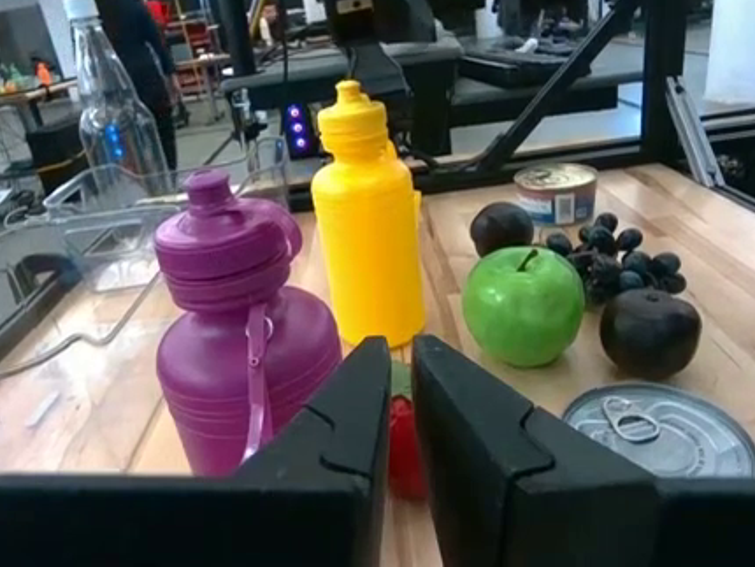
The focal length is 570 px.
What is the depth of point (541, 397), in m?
0.36
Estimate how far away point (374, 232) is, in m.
0.40
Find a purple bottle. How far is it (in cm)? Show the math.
Location: (243, 348)
Edge pixels: (160, 341), (300, 290)
Span in pixels = sqrt((300 - 160)^2 + (341 - 290)^2) = 149 px
Actual span ≈ 5.6 cm
Distance = focal length * actual span / span in pixels = 570 * 5.6 / 149 = 21.4 cm
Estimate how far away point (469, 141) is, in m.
1.07
